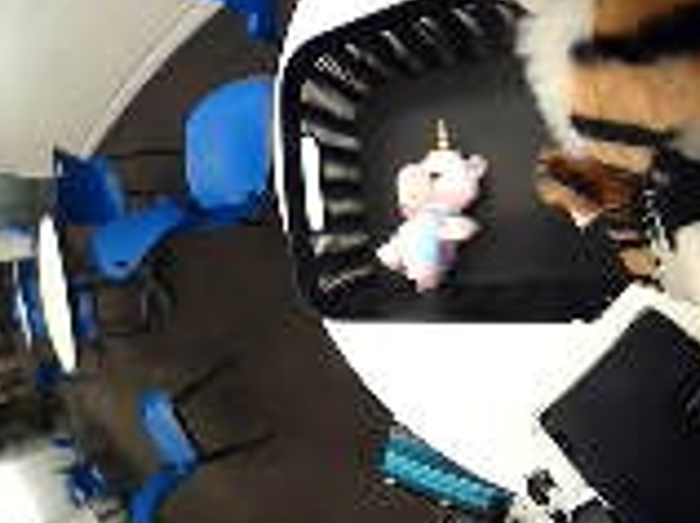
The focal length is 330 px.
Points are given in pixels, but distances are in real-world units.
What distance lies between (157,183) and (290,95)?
7.815 ft

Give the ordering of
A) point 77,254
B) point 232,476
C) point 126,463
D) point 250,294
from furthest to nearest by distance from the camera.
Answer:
point 126,463 → point 77,254 → point 232,476 → point 250,294

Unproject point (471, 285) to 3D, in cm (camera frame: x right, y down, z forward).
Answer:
(13.4, 2.8, 35.3)

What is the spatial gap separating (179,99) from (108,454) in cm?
495.1

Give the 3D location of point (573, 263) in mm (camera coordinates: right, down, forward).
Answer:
(236, 3, 309)

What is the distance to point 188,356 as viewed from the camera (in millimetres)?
2212

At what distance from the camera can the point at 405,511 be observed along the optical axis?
142.4 cm

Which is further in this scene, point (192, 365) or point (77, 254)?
point (77, 254)

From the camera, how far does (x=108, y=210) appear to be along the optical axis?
1491 millimetres

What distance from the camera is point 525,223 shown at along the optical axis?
0.333m

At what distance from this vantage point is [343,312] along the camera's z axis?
326 mm

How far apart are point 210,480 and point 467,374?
282.9cm

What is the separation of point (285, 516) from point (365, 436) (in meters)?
1.073

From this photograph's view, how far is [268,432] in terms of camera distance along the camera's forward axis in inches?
72.63

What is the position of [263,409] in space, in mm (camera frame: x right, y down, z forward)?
(-512, 859, 1841)

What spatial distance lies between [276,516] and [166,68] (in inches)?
132.55

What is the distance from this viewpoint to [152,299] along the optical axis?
2422 millimetres

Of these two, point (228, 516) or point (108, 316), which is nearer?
point (228, 516)

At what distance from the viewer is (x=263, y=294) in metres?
1.741

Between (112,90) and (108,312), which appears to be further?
(108,312)

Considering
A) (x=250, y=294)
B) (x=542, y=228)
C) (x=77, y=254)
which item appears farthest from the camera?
(x=77, y=254)

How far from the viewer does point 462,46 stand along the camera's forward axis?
1.027 ft

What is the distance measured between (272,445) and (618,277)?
204.6 centimetres
